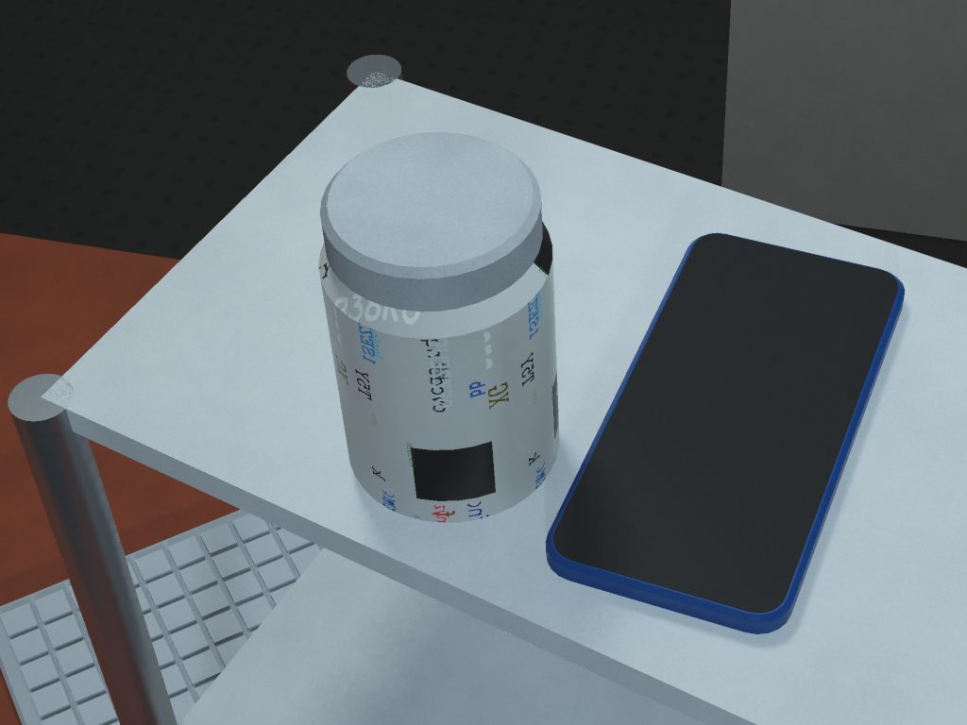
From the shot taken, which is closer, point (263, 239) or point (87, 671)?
point (263, 239)

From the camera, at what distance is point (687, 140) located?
99.76 inches

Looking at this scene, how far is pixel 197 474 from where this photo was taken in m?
0.534

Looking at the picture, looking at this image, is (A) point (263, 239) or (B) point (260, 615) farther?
(B) point (260, 615)

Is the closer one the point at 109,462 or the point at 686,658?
the point at 686,658

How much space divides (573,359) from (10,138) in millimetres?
2202

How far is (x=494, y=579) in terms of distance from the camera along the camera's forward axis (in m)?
0.498

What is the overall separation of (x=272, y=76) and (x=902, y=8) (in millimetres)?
967

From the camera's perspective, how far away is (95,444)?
108.7 centimetres

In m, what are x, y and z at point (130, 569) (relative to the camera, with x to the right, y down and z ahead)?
(-0.192, 0.113, 0.998)

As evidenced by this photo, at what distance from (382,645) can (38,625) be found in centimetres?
32.4

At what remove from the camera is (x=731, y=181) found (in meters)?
2.389

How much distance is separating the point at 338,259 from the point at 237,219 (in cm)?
16.2

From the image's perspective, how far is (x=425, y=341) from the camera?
1.492 feet

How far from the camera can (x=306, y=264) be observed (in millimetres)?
591

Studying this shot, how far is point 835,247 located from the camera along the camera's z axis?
0.583 m

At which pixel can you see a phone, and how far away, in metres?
[729,433], 0.520 metres

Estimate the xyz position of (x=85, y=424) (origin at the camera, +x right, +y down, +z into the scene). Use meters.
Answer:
(-0.119, 0.019, 0.552)
